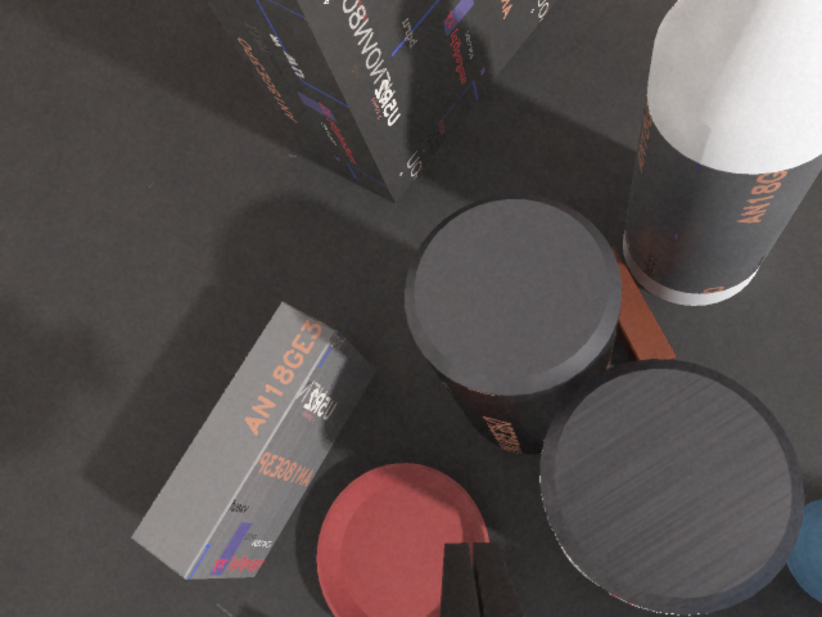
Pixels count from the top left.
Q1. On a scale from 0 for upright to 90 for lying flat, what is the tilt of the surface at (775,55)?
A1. 25 deg.

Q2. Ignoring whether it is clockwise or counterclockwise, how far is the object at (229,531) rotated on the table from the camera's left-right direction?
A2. 59 deg.

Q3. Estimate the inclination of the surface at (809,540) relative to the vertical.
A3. 39 deg.

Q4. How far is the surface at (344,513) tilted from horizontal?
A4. 62 deg.

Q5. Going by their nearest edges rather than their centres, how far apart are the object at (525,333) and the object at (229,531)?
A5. 4.1 centimeters.

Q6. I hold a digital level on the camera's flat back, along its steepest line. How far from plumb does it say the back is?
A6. 66 deg.

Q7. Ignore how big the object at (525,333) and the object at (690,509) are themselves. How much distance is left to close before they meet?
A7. 0.3 centimeters.

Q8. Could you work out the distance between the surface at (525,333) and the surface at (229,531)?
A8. 15.1 centimeters.

